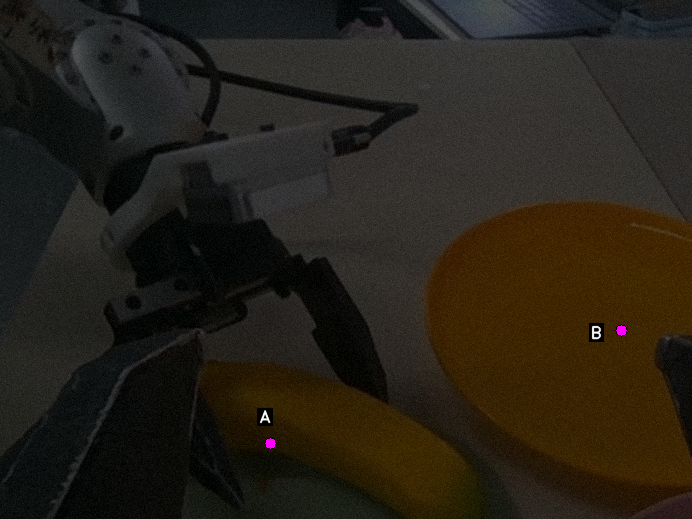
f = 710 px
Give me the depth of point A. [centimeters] 29.0 centimeters
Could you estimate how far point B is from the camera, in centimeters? 35.8 centimeters
